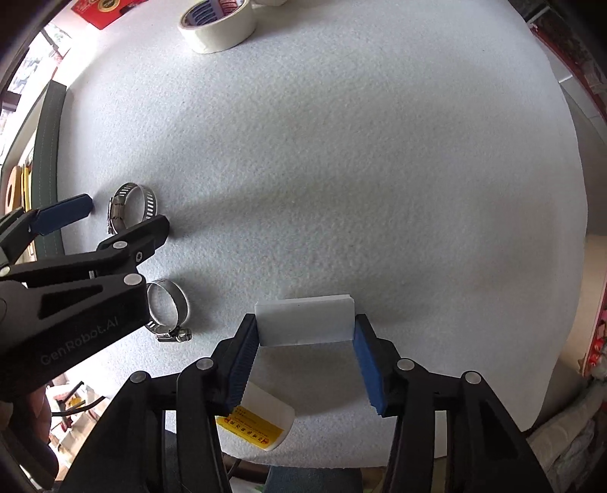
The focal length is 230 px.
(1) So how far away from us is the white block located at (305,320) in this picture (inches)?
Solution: ~4.4 inches
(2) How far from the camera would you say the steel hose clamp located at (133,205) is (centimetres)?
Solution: ~11.6 centimetres
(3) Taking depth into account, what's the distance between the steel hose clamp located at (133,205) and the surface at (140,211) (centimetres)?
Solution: ~0.8 centimetres
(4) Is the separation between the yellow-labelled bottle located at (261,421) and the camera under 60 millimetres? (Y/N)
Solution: N
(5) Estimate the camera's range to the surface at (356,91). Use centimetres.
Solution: ~10.6 centimetres
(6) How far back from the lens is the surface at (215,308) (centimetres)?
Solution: ~12.2 centimetres
